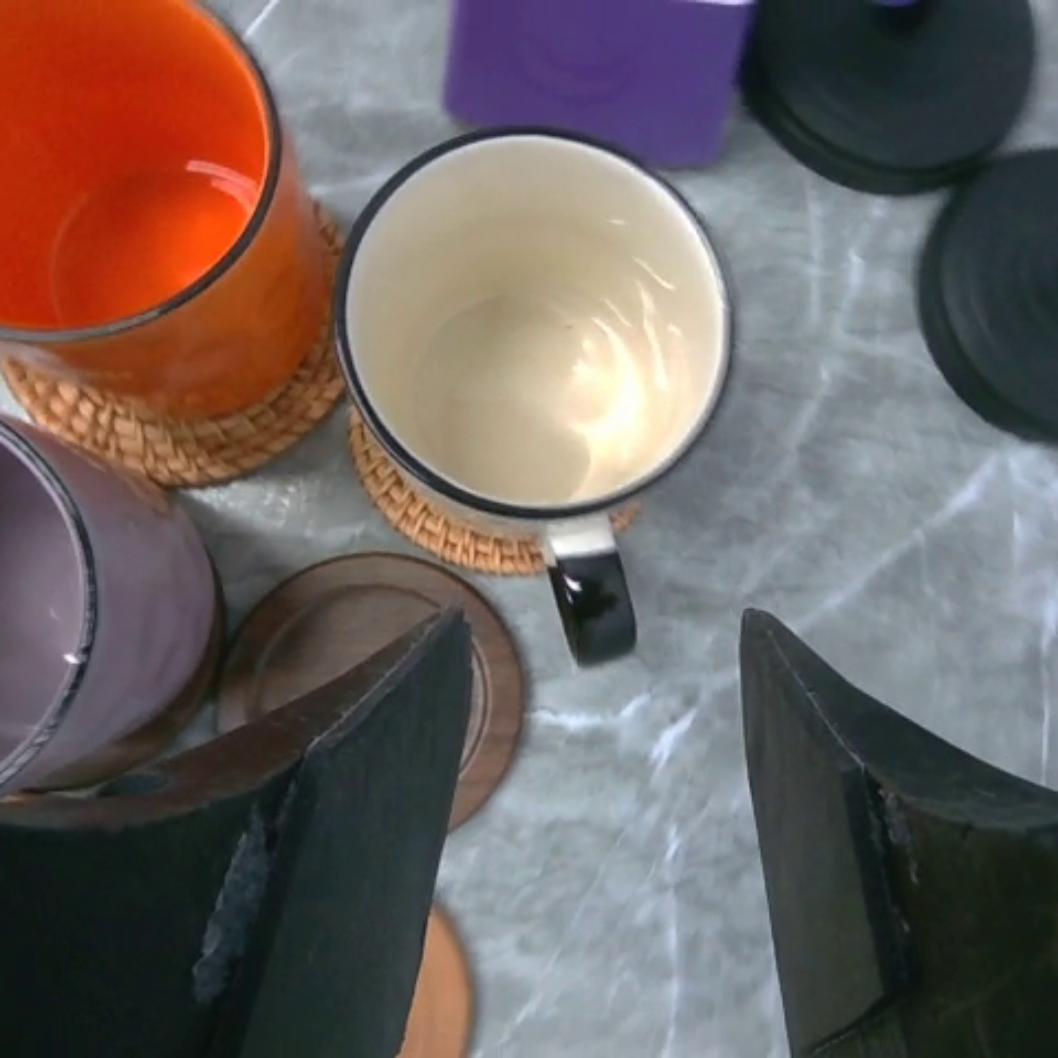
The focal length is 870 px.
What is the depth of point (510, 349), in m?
0.267
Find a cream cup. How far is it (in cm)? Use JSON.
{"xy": [534, 320], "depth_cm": 26.8}
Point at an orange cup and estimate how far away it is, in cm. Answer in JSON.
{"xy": [91, 186], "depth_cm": 24.7}
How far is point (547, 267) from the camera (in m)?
0.246
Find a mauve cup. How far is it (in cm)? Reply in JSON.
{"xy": [23, 607], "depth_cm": 24.3}
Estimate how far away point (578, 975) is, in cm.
26.5
